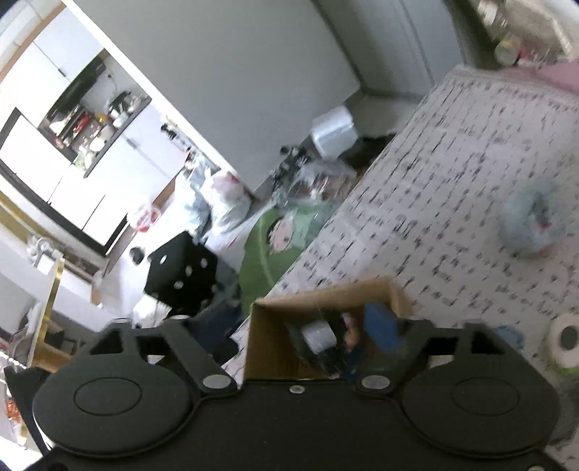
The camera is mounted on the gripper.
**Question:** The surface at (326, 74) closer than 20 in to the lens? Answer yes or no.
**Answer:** no

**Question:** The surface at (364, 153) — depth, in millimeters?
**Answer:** 1061 mm

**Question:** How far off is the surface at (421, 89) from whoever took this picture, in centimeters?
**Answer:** 107.6 cm

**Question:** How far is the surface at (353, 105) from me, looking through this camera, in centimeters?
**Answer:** 138.2 cm

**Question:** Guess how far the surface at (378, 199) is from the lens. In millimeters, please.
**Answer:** 374 mm

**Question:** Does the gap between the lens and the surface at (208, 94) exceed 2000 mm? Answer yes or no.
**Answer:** no

